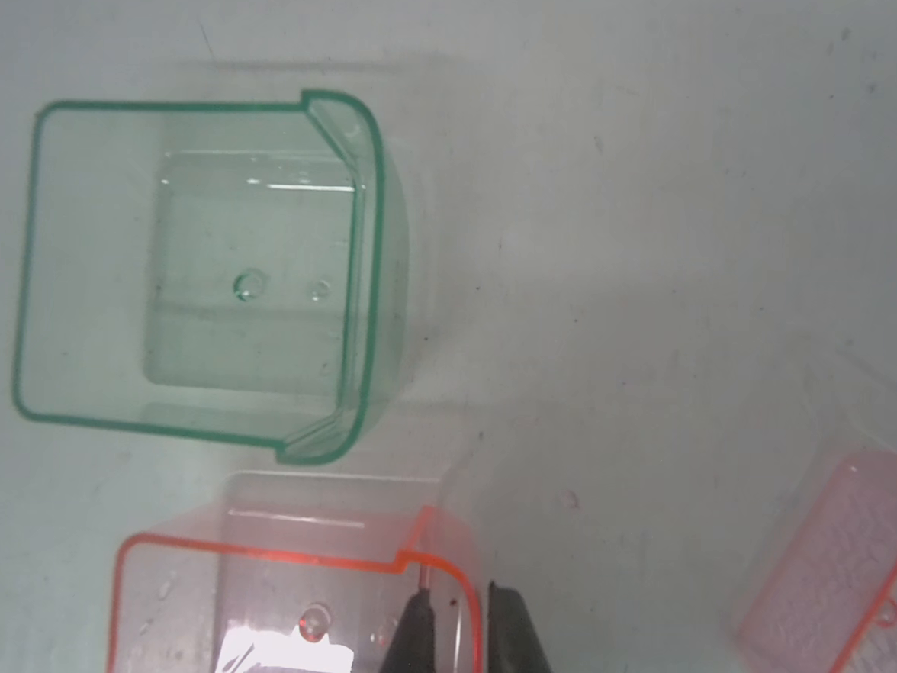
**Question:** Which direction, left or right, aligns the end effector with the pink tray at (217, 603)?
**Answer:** To grasp the pink tray at (217, 603), the jaws have to slide left.

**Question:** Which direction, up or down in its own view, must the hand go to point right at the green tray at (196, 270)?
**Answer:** In my own camera frame, to point at the green tray at (196, 270) I have to go up.

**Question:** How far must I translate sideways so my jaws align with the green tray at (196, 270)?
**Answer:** The lateral offset of the green tray at (196, 270) from the gripper fingertips is 5.6 cm to the left.

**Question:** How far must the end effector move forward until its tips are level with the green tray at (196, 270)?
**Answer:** For the fingertips to be even with the green tray at (196, 270), the arm must advance 4.7 cm.

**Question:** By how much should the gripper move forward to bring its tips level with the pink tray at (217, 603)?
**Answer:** Along where the gripper points, the separation between its tips and the pink tray at (217, 603) is 1.1 cm.

